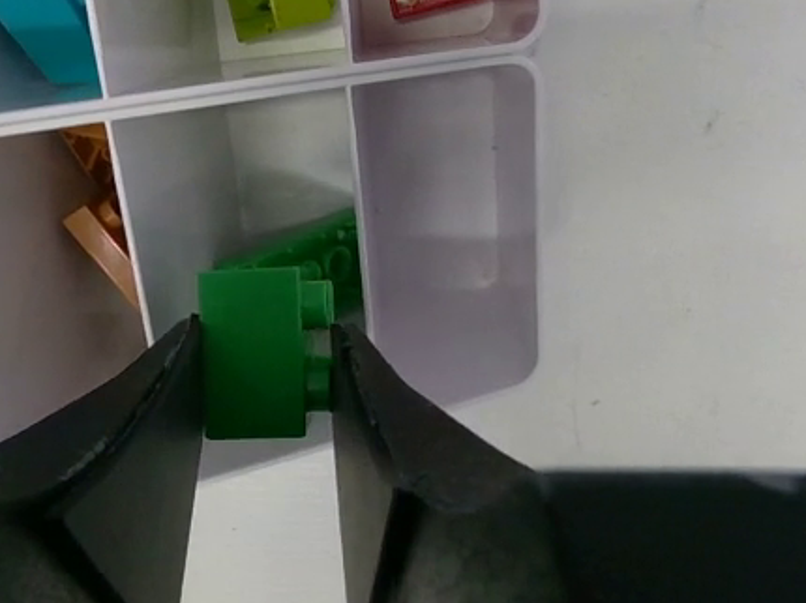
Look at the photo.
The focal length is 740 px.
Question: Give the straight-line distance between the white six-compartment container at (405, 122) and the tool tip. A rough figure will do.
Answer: ~13 centimeters.

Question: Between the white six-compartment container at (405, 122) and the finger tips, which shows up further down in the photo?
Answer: The finger tips.

